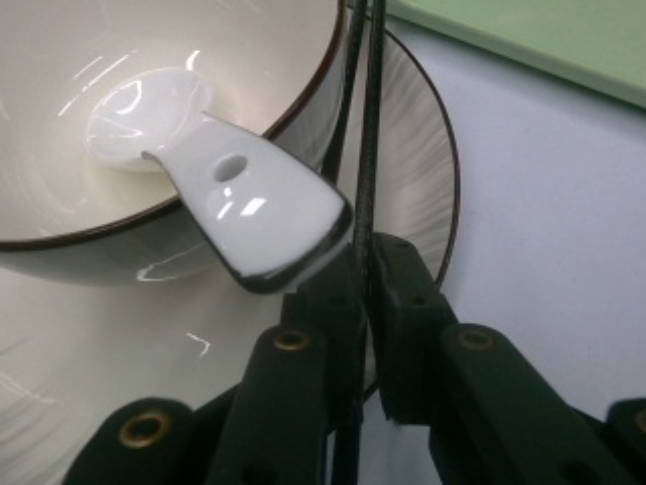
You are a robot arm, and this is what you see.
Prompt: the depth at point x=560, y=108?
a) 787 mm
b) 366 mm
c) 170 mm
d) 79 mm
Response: c

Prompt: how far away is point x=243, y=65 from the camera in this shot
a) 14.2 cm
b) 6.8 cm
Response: a

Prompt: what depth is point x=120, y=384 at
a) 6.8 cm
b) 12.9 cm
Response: b

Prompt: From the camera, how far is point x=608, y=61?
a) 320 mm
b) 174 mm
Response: b

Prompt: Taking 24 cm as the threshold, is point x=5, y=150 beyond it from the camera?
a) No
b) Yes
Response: a

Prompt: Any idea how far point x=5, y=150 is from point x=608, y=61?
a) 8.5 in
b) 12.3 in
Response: a

